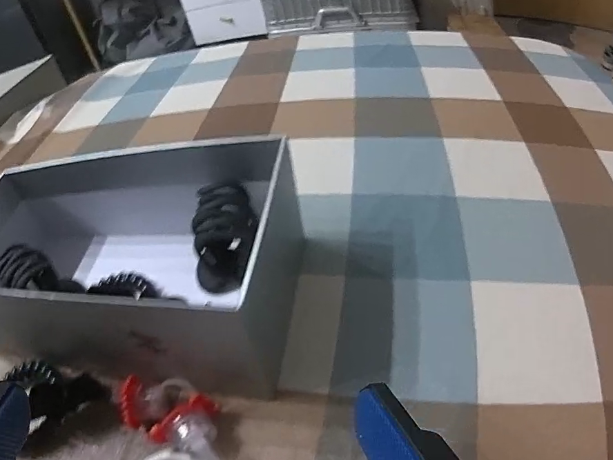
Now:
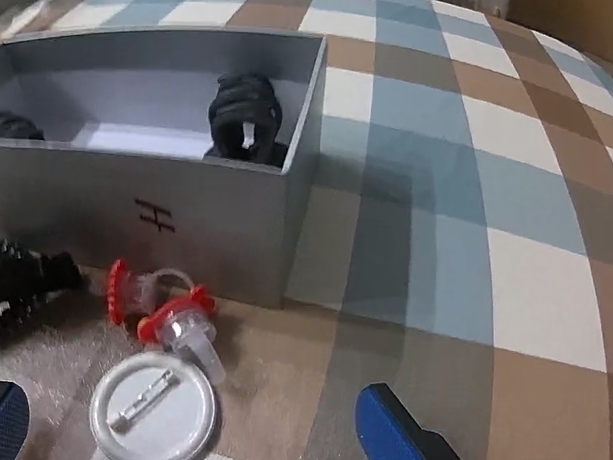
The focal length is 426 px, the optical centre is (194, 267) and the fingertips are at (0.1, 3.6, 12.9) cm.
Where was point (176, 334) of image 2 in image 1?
[181, 436]
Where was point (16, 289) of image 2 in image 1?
[49, 407]
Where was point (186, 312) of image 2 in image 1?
[189, 417]
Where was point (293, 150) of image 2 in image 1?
[249, 274]
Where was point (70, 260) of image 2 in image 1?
[90, 378]
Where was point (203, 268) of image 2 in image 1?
[200, 376]
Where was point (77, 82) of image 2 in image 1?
[78, 203]
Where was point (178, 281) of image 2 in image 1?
[182, 388]
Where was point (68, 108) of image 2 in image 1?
[74, 225]
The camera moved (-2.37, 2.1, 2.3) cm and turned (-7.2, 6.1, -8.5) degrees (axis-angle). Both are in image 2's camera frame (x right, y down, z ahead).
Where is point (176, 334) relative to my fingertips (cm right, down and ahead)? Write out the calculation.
Same point in image 1: (181, 436)
Lens distortion: small
With the camera's turn undone = (181, 436) rotated by (7.2, -6.1, 8.5) degrees = (116, 371)
Disparity in x = 116 - 176 = -60 px
Pixels from centre = 116 - 194 = -78 px
Depth = (focal length · move right - pixels from centre · move ahead) / disparity = (426 · (-2.37) - (-78) · 2.3) / (-60) = (-1009.62 - (-179.4)) / (-60) = -830.22 / (-60) = 13.8 cm
Right of the camera = (x - centre x) · depth / focal length = (176 - 194) · 13.8 / 426 = -0.6 cm
Down from the camera = (y - centre y) · depth / focal length = (334 - 267) · 13.8 / 426 = 2.2 cm
Offset = (right, down, depth) - fingertips = (-0.6, 2.2, 13.8) - (0.1, 3.6, 12.9) = (-0.7, -1.4, 0.9) cm
Between the fingers? maybe
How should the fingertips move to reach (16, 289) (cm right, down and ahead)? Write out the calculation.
Same point in image 1: (49, 407)
Lens distortion: too large to triangulate
Depth by eye ≈ 15.2 cm
Right of the camera ≈ -6.8 cm
Down from the camera ≈ 0.9 cm
Offset = (right, down, depth) - fingertips = (-6.8, 0.9, 15.2) - (0.1, 3.6, 12.9) = (-6.9, -2.7, 2.3) cm
Between the fingers? no
